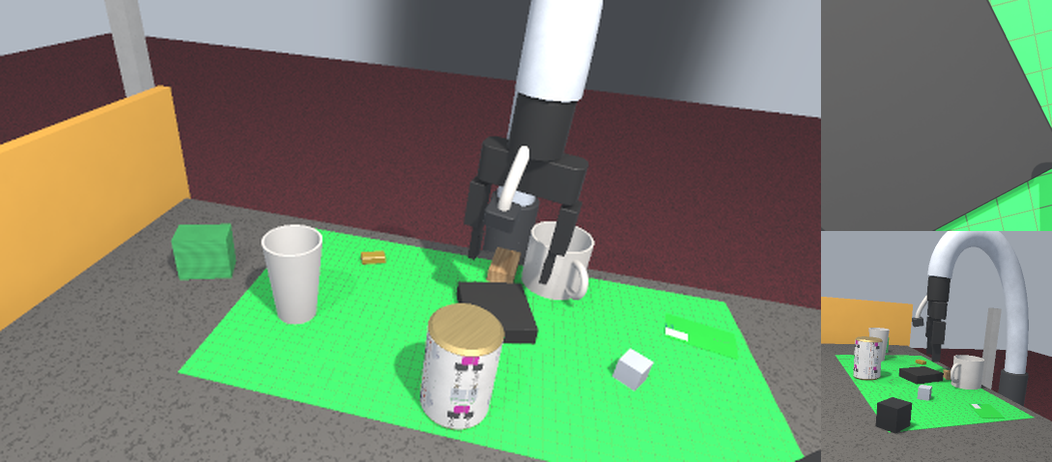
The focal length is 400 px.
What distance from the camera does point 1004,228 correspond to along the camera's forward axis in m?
0.165

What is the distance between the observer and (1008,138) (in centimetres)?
13.2

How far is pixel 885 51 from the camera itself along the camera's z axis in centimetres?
12.4

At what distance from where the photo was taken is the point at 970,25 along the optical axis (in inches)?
4.91

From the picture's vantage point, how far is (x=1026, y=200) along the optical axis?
16.3 centimetres

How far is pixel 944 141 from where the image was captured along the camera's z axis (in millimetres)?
131

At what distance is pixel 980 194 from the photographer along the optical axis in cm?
13.5
